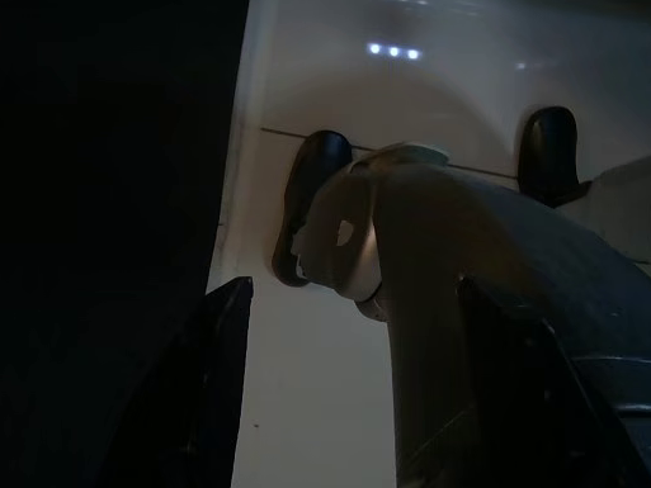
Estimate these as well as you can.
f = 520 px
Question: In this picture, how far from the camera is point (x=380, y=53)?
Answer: Point (x=380, y=53) lies at roughly 621 mm from the camera.

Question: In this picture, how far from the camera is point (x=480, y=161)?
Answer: Point (x=480, y=161) lies at roughly 657 mm from the camera.

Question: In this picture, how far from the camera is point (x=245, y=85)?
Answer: Point (x=245, y=85) lies at roughly 612 mm from the camera.

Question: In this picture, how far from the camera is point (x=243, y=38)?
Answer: Point (x=243, y=38) lies at roughly 602 mm from the camera.

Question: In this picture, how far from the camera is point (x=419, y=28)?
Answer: Point (x=419, y=28) lies at roughly 620 mm from the camera.

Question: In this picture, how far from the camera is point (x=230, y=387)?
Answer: Point (x=230, y=387) lies at roughly 93 mm from the camera.

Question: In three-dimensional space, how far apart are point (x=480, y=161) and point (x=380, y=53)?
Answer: Measured in 3D, the distance from point (x=480, y=161) to point (x=380, y=53) is 183 mm.

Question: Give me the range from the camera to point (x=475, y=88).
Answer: The range from the camera to point (x=475, y=88) is 640 mm.

